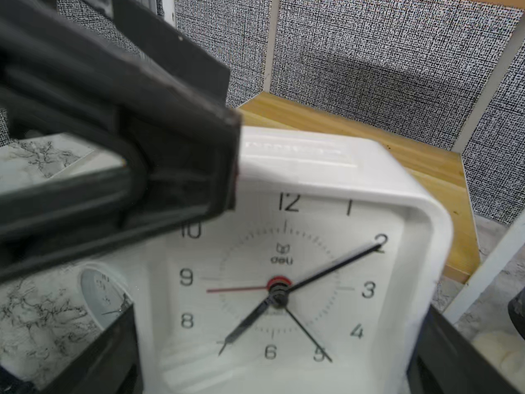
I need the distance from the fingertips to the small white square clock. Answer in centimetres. The small white square clock is 3.3 centimetres away.
